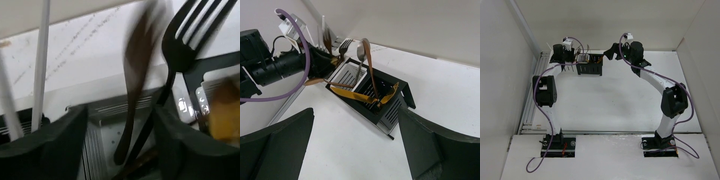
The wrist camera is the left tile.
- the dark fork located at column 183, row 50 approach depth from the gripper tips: 0.011 metres
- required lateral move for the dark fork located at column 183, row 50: Right
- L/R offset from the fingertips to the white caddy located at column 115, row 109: Left by 0.003 metres
